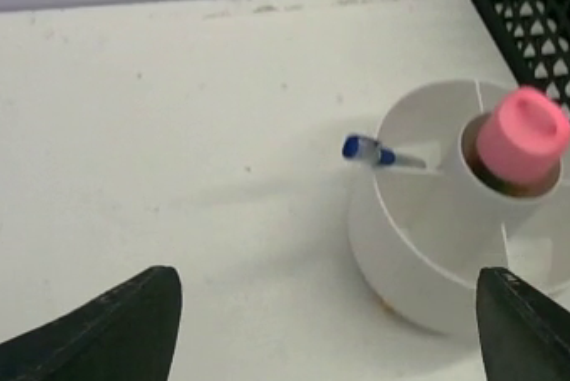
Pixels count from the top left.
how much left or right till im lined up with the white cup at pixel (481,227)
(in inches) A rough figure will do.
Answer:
3 in right.
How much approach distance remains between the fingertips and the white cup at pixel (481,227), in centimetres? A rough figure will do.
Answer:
14 cm.
